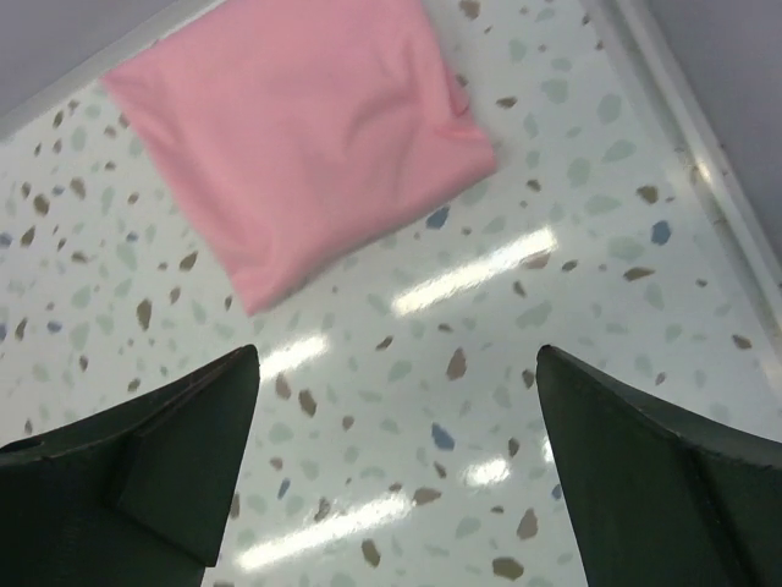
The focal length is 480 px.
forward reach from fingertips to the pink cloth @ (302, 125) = 21 cm.
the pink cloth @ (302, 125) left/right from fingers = Left by 6 cm.
